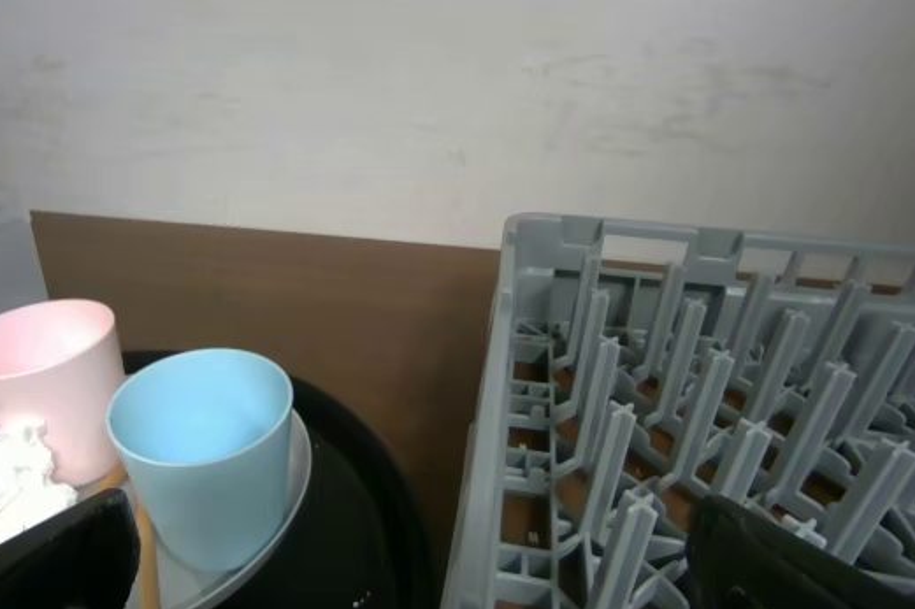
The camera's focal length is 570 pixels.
With depth held fixed, what translation aligns the gripper with the pale plate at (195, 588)? Answer in cm. Just the number. Positive means right and down.
Answer: -9.5, +14.9
Does the small blue cup at (201, 411) appear on the right-hand side relative to the gripper? Answer yes or no.
Answer: no
Distance from the end of the fingers to the pink cup at (64, 376), please. Answer in cm. Just the number.
Answer: 23.7
what's the forward distance to the small blue cup at (201, 411) from the fingertips along the gripper's axis
Answer in cm. Just the number.
Answer: 16.0
Suppose you drive the end effector forward by 20 cm. Would you still come up short of the pale plate? Answer yes or no.
Answer: no
